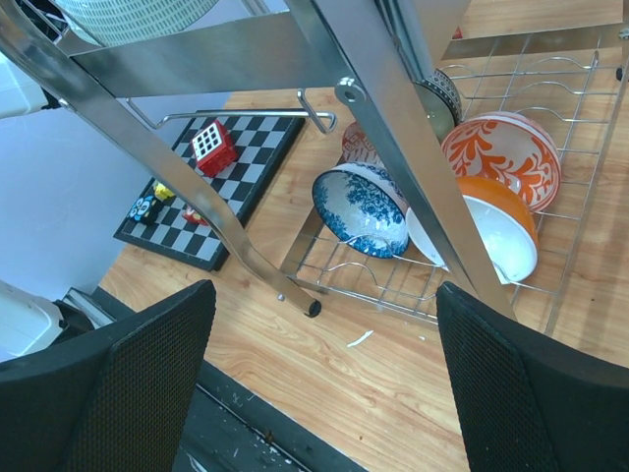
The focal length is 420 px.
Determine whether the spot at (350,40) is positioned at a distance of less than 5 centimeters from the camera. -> no
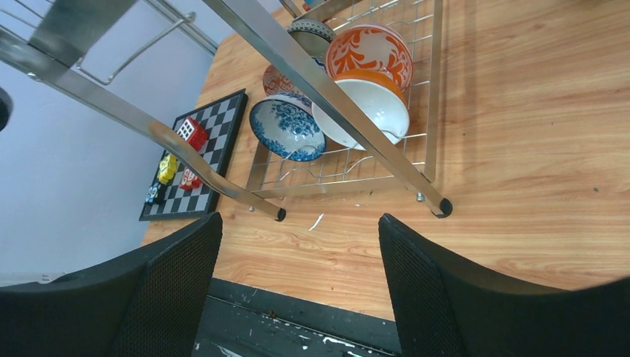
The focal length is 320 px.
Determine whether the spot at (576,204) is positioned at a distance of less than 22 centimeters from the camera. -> no
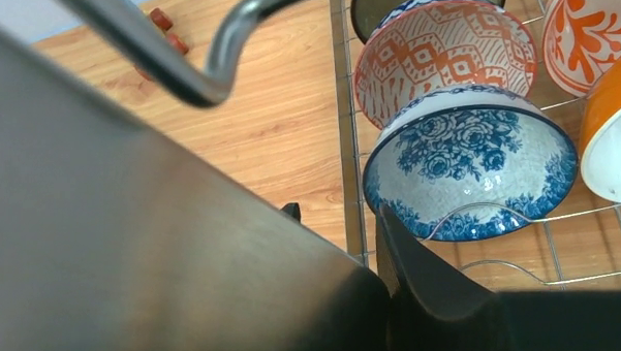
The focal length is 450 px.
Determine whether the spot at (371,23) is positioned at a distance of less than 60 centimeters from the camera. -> yes
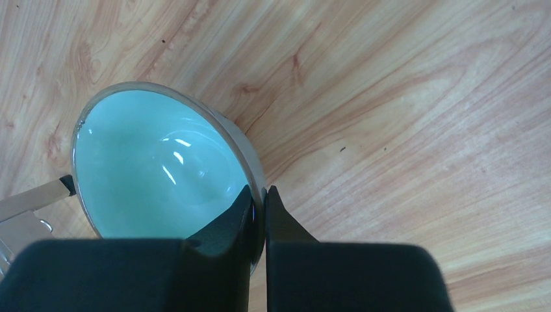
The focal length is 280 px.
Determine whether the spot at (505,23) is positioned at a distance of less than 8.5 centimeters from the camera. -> no
